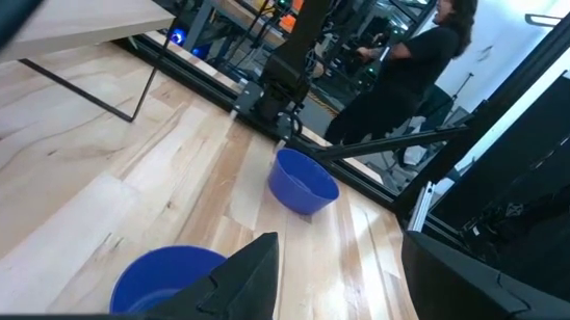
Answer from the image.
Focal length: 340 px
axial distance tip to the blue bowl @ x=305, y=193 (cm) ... 38.0
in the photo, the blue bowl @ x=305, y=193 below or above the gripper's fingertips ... above
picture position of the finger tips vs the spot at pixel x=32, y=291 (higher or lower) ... higher
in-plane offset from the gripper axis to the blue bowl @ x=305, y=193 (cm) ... 2.4 left, 12.2 down
